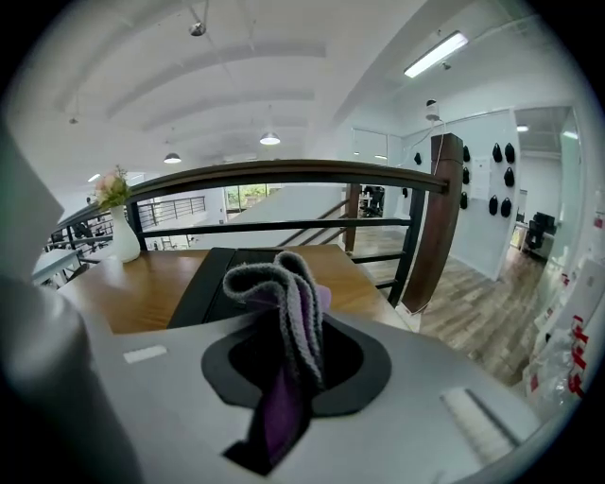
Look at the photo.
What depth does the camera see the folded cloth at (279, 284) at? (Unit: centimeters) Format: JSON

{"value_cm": 8.2}

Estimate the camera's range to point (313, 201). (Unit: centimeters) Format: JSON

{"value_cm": 216.7}

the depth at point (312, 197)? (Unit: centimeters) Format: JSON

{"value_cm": 217.4}

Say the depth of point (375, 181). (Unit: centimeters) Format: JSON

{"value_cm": 59.0}

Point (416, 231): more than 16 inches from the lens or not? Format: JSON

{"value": true}

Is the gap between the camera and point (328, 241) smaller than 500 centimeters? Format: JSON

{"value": true}

